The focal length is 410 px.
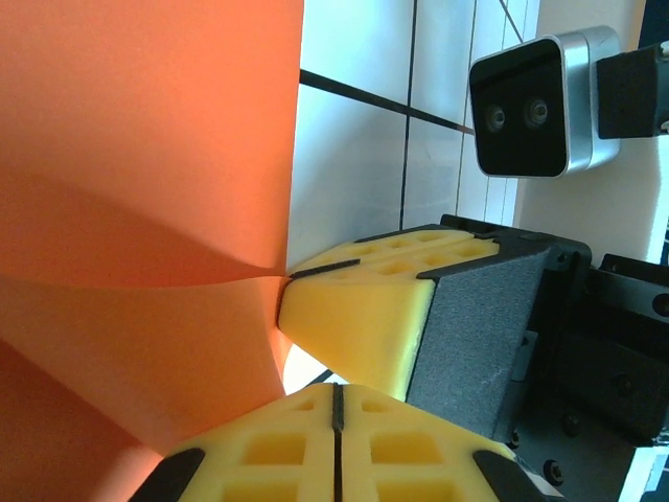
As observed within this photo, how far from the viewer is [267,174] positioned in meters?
0.109

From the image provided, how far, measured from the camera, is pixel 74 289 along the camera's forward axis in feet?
0.230

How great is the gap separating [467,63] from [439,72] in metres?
0.058

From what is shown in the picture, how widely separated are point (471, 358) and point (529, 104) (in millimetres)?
82

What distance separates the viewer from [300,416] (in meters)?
0.075

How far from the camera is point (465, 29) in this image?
0.797ft

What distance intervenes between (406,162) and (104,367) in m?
0.152

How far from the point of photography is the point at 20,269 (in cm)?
6.3

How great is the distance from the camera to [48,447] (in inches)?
2.76

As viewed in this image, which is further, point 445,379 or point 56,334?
point 445,379

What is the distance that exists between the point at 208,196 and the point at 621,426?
0.387 ft

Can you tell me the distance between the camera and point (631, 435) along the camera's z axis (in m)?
0.103

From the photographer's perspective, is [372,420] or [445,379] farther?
[445,379]

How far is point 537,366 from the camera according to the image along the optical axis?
126 mm

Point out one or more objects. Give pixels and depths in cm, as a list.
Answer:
- sheet [146, 157]: 7.9 cm

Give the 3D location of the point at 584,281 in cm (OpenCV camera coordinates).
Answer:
(7.6, 0.8, 12.3)

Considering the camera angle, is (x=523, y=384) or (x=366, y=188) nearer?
(x=523, y=384)

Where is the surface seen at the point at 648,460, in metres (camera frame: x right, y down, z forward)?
(0.079, 0.052, 0.102)
